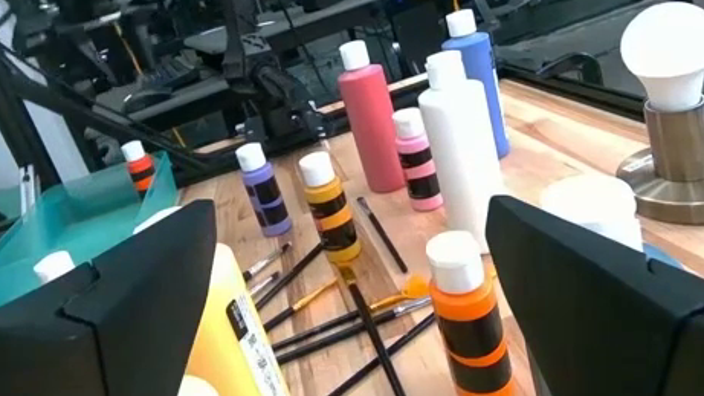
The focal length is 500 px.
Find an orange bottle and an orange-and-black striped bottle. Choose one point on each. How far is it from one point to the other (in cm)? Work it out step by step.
Orange bottle: pixel (461, 285), depth ≈ 24.7 cm
Orange-and-black striped bottle: pixel (326, 193), depth ≈ 41.8 cm
Difference in the image plane ≈ 6.9 cm
Depth difference = 41.8 - 24.7 = 17.1 cm
Straight-line distance = √(difference in the image plane² + depth difference²) = √(6.9² + 17.1²) = 18.4 cm
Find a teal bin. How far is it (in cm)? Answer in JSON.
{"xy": [87, 213], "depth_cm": 74.1}
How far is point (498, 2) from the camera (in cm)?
314.6
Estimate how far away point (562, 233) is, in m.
0.084
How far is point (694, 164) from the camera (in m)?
0.369
